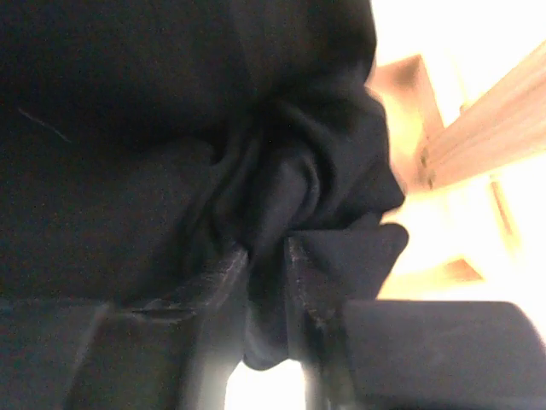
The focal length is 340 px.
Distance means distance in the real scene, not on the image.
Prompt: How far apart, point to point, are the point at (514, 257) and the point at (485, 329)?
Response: about 0.281 m

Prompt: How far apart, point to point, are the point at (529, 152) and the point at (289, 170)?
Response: about 0.121 m

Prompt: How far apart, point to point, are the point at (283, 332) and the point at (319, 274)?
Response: about 0.046 m

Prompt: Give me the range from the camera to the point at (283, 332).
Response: about 0.132 m

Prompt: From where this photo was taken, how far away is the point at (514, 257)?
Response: about 0.258 m

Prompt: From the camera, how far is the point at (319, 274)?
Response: about 0.098 m

